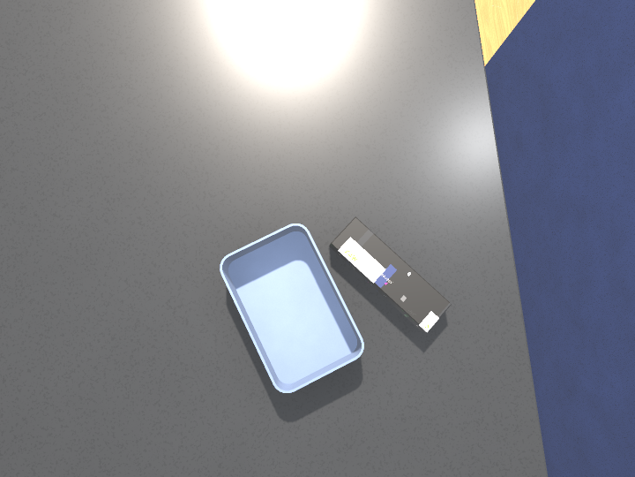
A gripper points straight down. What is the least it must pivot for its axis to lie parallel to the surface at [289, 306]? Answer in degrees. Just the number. 90
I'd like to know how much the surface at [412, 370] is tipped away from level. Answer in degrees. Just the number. 0
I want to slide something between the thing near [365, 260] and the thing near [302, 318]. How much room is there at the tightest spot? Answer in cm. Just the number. 1.2
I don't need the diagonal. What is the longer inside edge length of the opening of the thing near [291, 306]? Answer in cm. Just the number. 11.3
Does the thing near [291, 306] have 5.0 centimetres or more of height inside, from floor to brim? No
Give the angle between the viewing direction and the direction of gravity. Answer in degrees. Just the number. 8
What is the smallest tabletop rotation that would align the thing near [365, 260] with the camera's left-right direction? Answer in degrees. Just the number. 43
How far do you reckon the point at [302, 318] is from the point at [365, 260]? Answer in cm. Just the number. 7.2
